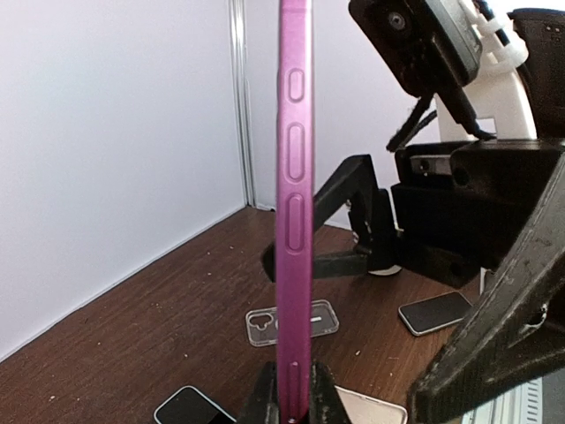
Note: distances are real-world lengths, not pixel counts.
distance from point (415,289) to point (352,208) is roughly 46.6 centimeters
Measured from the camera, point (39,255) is 44.7 centimeters away.
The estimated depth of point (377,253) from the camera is 15.9 centimeters.
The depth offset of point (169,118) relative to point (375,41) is 57.5 centimeters.
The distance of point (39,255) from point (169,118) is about 44.6 centimeters.
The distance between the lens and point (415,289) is 54.8 centimeters.
